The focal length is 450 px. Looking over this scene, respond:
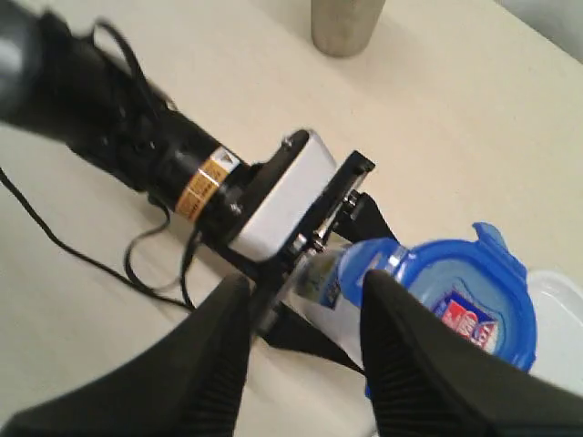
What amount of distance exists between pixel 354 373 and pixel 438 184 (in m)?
0.189

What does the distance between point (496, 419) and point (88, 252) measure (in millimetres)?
392

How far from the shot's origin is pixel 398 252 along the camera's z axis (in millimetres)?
213

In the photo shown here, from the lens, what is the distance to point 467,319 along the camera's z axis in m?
0.205

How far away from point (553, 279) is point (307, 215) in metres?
0.263

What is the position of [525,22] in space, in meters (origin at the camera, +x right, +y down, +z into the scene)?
(0.267, -0.203, 0.517)

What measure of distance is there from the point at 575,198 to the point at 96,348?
1.465ft

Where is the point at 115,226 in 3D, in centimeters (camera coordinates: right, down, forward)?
(-15.5, 2.3, 40.0)

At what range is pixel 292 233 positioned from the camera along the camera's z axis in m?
0.241

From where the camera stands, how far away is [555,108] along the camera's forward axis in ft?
1.520

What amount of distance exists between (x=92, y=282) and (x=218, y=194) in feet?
0.657

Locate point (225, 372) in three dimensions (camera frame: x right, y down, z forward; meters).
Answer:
(-0.012, 0.033, 0.085)

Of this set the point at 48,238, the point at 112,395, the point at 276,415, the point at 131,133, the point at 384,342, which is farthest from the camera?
the point at 48,238

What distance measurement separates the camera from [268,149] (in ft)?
1.413

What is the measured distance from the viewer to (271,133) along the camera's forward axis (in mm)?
437

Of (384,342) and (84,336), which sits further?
(84,336)

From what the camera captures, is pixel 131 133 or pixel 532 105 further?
pixel 532 105

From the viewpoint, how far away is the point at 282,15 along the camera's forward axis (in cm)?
48.6

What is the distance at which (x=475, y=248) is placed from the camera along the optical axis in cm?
21.4

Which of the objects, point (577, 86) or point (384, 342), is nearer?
point (384, 342)

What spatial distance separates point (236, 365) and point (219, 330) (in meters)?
0.016

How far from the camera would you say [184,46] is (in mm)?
466

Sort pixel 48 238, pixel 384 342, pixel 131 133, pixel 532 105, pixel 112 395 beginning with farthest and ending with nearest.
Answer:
pixel 532 105
pixel 48 238
pixel 131 133
pixel 384 342
pixel 112 395
